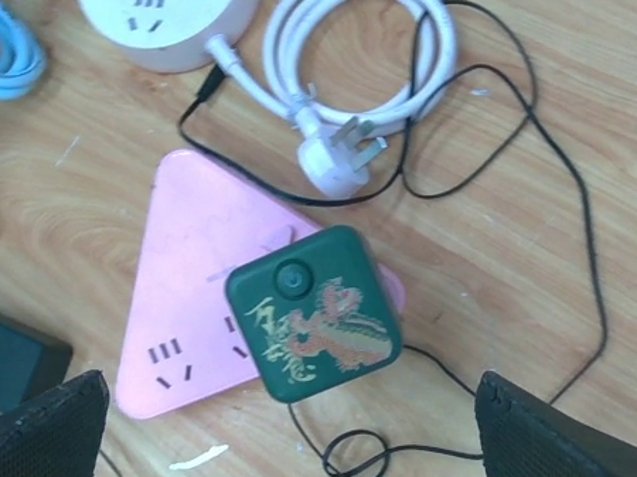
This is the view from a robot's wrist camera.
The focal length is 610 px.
Prompt: If the pink triangular power strip were knocked directly away from the green charger, would it slide toward the right or left edge of the picture?
Response: left

Prompt: After swapping the positions of the green charger and the pink triangular power strip in an editor, which side of the green charger is the pink triangular power strip on, left or right?
Response: right

Prompt: After rotating the image 180 degrees, would the pink triangular power strip be shown lower than the green charger?
Response: yes

